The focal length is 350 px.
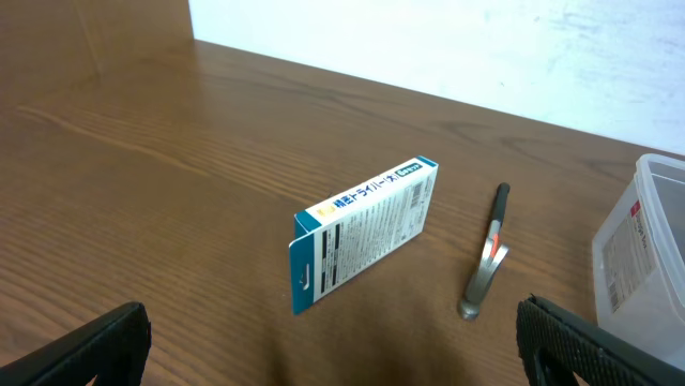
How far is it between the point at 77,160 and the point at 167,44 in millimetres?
362

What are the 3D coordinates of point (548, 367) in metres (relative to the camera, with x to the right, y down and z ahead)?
(0.051, 0.043, 0.085)

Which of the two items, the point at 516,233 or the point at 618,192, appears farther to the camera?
the point at 618,192

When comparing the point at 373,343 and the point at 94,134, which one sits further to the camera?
the point at 94,134

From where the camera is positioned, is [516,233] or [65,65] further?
[65,65]

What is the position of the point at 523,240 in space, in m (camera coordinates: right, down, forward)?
(0.179, 0.047, 0.346)

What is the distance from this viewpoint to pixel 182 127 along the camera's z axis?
0.443 m

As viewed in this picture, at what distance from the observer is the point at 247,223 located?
0.328m

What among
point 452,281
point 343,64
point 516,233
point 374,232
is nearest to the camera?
point 374,232

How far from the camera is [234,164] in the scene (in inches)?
15.54

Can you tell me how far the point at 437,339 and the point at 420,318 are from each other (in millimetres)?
19

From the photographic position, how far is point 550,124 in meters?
0.553

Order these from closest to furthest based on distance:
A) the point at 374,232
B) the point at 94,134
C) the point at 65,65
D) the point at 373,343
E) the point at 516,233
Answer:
the point at 373,343 < the point at 374,232 < the point at 516,233 < the point at 94,134 < the point at 65,65

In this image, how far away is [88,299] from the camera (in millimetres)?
253

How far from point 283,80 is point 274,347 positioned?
0.455 metres

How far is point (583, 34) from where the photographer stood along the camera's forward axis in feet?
1.544

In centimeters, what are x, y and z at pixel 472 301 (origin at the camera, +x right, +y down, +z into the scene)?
(10.1, 8.6, 27.5)

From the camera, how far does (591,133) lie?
54.2 centimetres

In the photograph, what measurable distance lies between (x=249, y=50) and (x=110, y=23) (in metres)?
0.230

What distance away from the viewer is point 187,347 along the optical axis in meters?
0.234

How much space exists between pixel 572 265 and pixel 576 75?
1.060 feet

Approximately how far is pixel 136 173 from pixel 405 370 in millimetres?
326

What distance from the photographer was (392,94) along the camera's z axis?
582 mm
